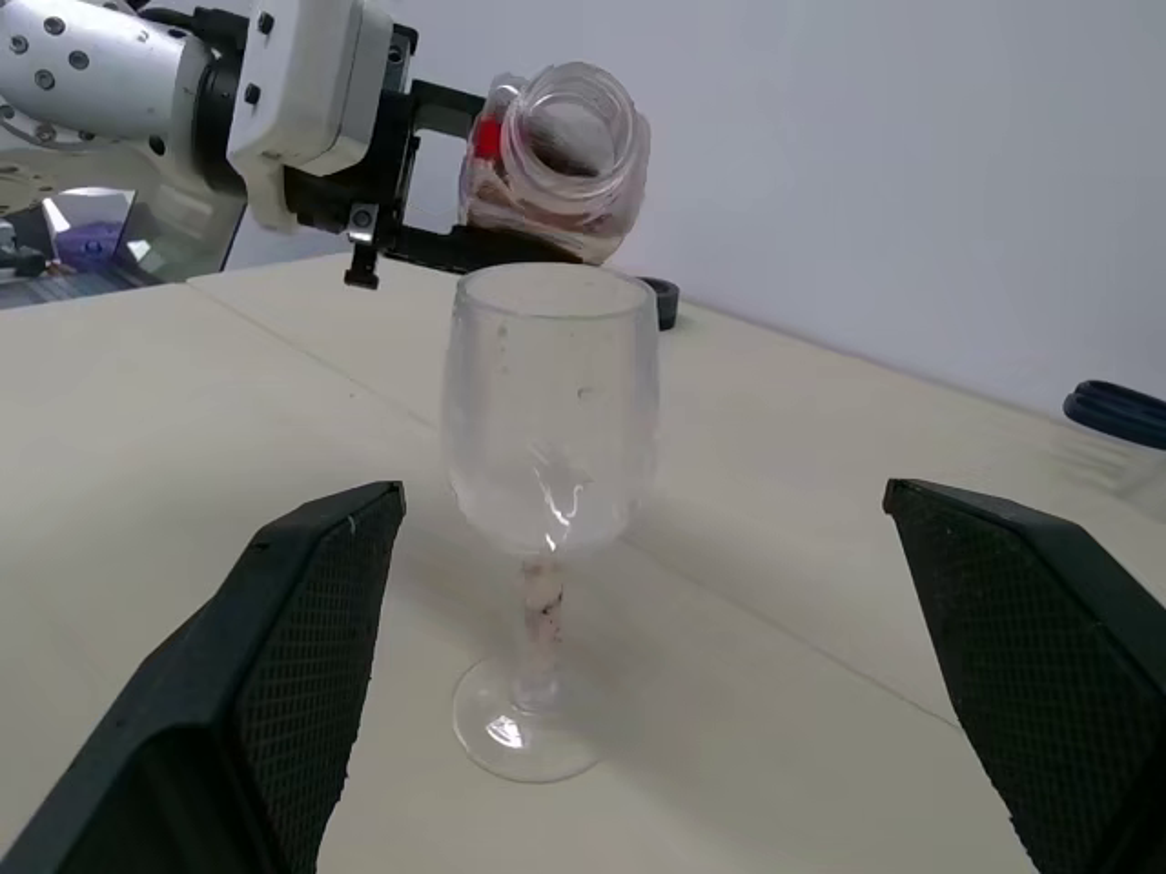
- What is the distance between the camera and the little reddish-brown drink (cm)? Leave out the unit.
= 22.1
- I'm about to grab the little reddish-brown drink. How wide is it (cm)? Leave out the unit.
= 5.4
